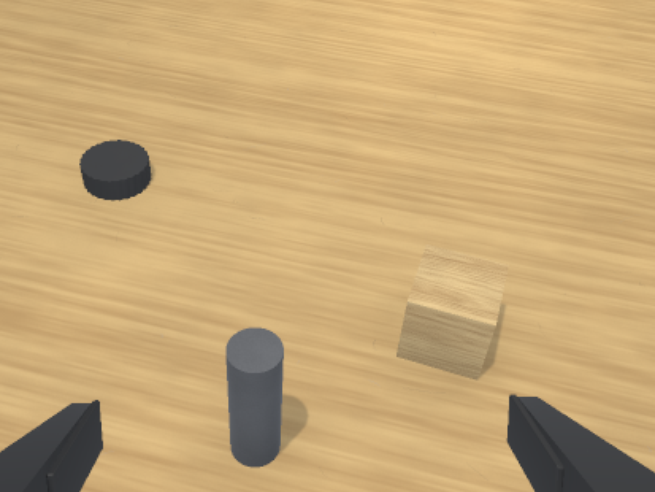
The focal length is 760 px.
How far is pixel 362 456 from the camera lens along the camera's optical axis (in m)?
0.369

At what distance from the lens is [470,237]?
48.9 centimetres

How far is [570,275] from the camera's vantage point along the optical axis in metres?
0.469

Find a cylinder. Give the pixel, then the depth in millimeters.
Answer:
(254,395), 320 millimeters

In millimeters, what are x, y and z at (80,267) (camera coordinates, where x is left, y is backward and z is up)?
(147, -448, -13)

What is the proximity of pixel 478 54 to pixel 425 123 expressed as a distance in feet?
0.391

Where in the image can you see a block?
(452, 311)

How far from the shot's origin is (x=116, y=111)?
0.565 meters

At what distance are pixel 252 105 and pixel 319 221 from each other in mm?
139

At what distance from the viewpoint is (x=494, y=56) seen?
65.7cm

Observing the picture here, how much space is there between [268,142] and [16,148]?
0.577 ft

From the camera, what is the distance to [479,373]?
40.3cm

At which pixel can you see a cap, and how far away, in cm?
(116,170), 49.0 cm

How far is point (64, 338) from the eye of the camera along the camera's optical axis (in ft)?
1.342

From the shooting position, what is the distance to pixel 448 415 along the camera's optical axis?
1.279 feet

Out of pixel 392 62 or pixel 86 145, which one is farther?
pixel 392 62

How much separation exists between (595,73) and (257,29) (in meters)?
0.290

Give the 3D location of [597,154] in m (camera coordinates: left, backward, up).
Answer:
(-0.197, -0.562, 0.067)
